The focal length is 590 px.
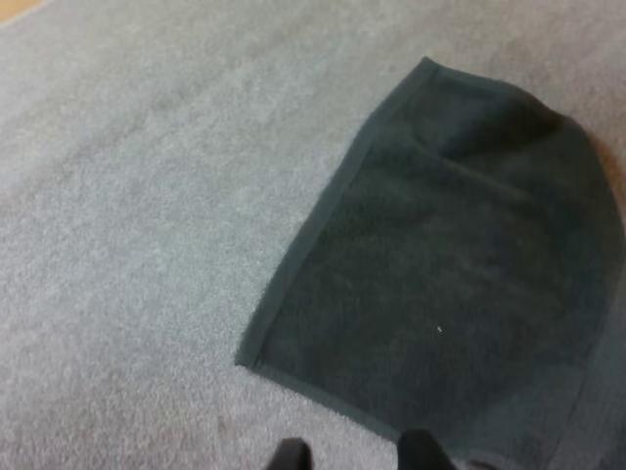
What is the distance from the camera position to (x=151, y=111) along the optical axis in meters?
0.37

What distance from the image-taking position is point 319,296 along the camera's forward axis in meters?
0.35

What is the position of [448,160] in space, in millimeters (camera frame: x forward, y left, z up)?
(390, -80, 55)

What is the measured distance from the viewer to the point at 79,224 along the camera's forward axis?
34.0 centimetres

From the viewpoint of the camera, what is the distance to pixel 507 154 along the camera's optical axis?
39.6 cm

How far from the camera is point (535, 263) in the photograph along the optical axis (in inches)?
14.82

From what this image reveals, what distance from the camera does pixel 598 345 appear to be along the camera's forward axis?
355mm

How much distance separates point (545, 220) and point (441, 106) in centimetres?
10.2

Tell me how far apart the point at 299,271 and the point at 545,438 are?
0.16 meters

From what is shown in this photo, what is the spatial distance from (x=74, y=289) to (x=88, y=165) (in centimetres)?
7.3

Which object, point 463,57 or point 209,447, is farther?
point 463,57

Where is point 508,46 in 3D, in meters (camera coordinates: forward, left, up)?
(0.435, -0.132, 0.144)

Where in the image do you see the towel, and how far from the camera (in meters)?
(460, 265), 0.372 meters

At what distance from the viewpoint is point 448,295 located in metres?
0.36

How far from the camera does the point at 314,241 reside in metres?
0.36

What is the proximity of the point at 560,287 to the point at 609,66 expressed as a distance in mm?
185
